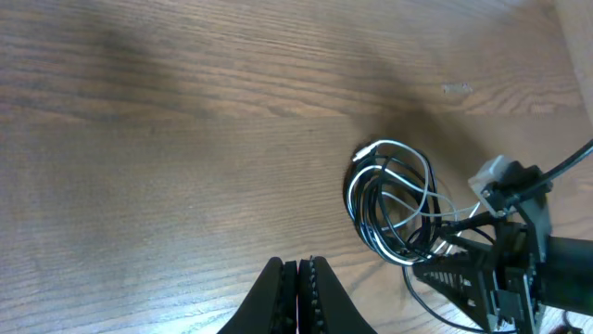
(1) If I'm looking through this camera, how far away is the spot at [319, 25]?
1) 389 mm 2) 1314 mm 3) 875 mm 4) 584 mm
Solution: 1)
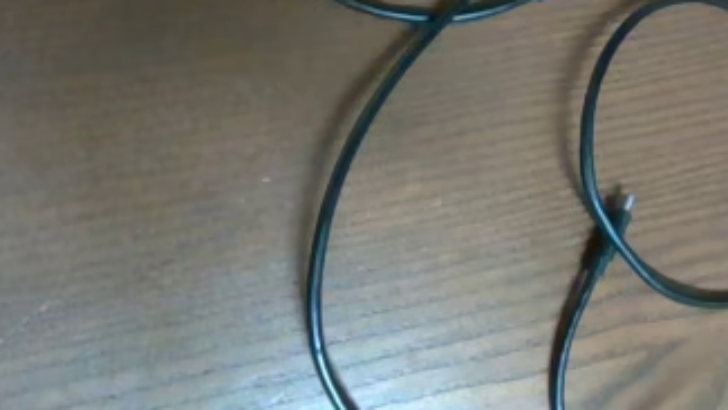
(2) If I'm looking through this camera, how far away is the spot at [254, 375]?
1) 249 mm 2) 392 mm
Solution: 1)
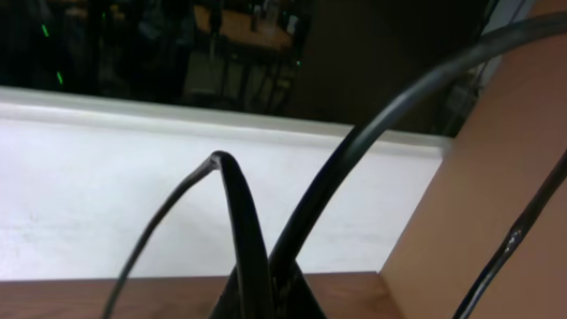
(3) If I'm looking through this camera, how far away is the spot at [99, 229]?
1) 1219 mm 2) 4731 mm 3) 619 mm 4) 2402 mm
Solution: 3)
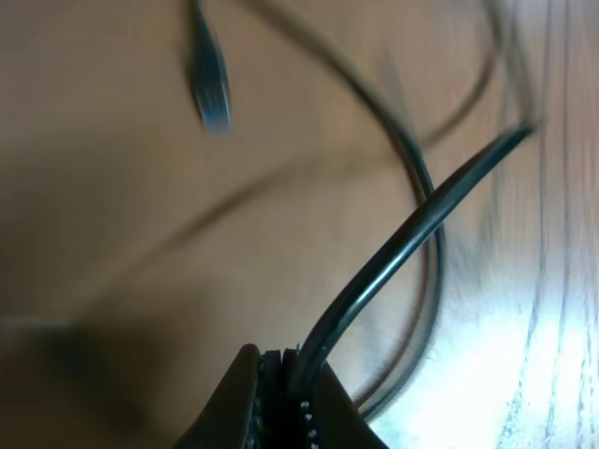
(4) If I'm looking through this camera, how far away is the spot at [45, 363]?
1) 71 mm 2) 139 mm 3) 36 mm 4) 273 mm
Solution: 2)
